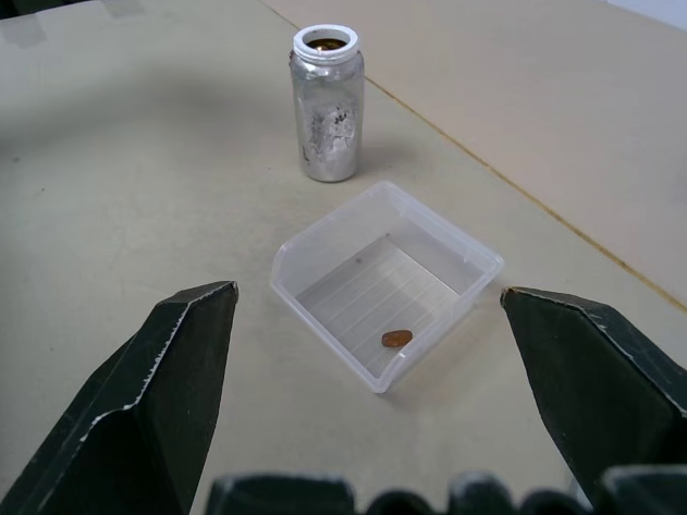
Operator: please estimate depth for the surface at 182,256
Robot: The surface at 182,256 lies at roughly 11.4 in from the camera.
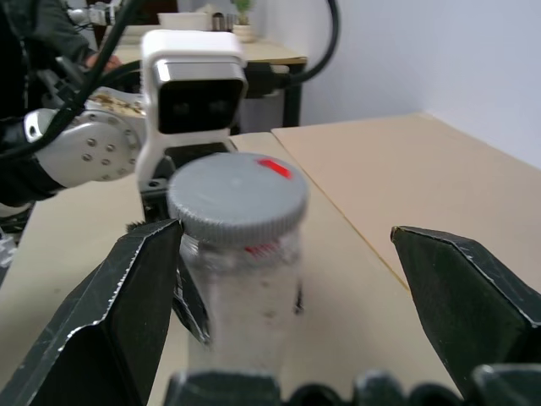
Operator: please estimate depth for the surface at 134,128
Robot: The surface at 134,128 lies at roughly 8.6 in from the camera.
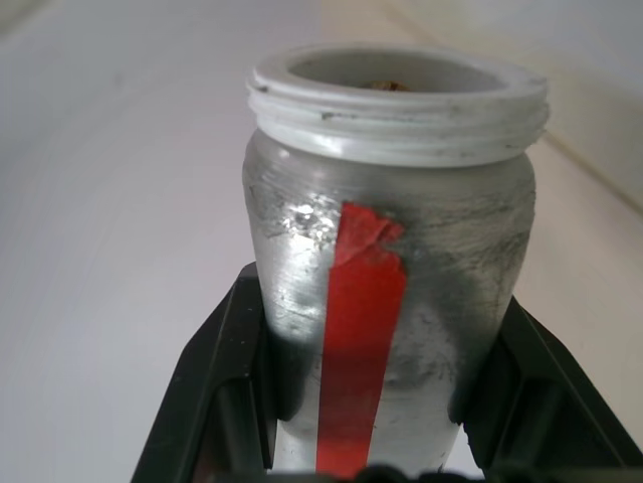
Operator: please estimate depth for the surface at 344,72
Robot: The surface at 344,72 lies at roughly 2.7 in from the camera.
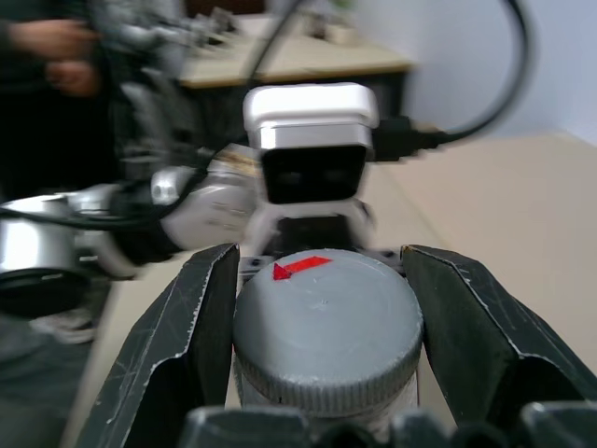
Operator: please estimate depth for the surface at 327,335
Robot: The surface at 327,335 lies at roughly 3.3 in from the camera.
